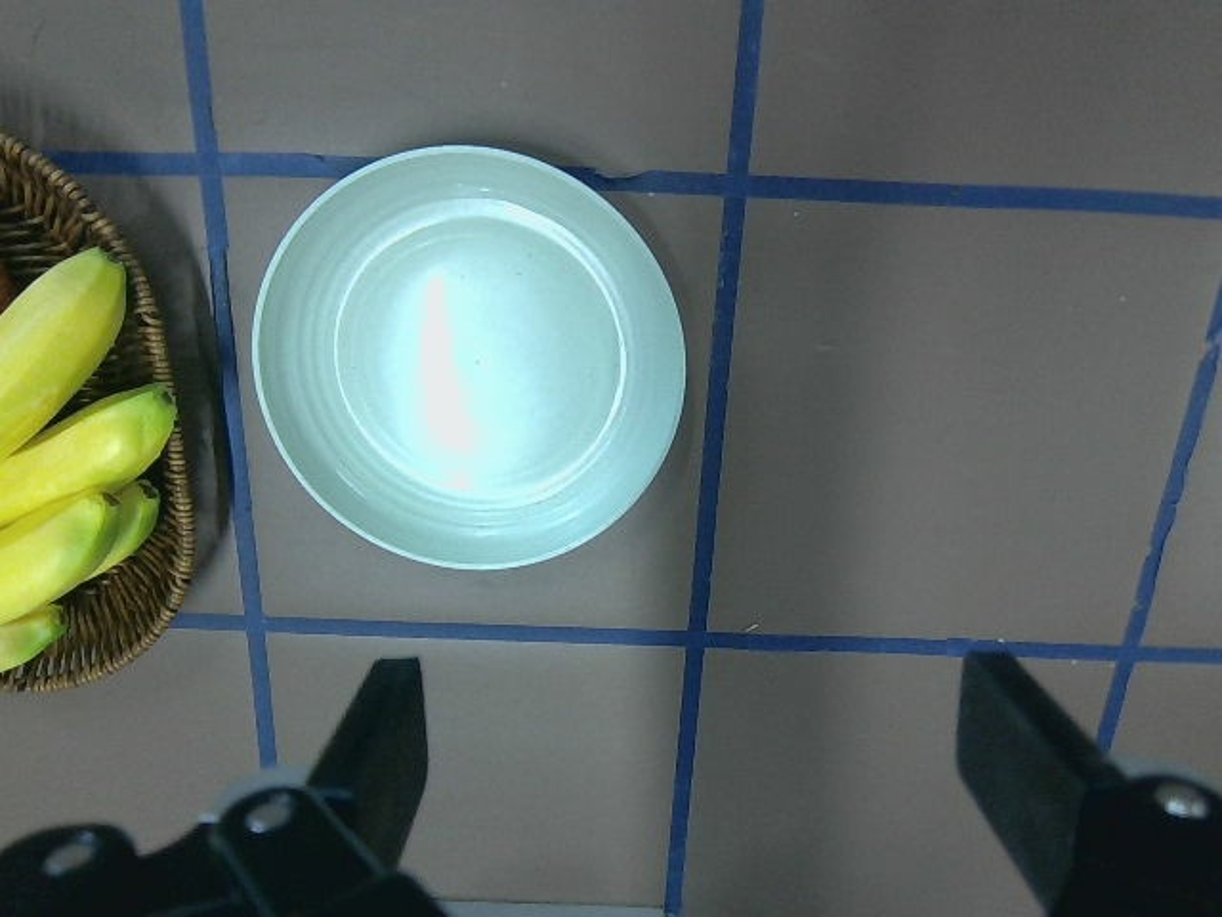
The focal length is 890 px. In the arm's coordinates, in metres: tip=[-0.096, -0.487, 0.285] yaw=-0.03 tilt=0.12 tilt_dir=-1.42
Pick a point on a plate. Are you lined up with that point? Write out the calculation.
Plate: at (468, 342)
Spot straight below the gripper: (650, 355)
Offset right in the image ≈ -0.086 m
Offset up in the image ≈ 0.005 m
Image right, in the arm's axes = (cos(yaw), sin(yaw)) = (cos(-0.03), sin(-0.03)) = (1.000, -0.030)
Image up, in the arm's axes = (-sin(yaw), cos(yaw)) = (0.030, 1.000)
Move = offset right × image right + offset up × image up = -0.086 × (1.000, -0.030) + 0.005 × (0.030, 1.000) = (-0.086, 0.008) m
Target = tip + move = (-0.096, -0.487) + (-0.086, 0.008) = (-0.182, -0.479) m
Distance to move = √((-0.086)² + 0.008²) = 0.086 m
Lined up (within 0.02 m)? 0.086 ≥ 0.02, so no
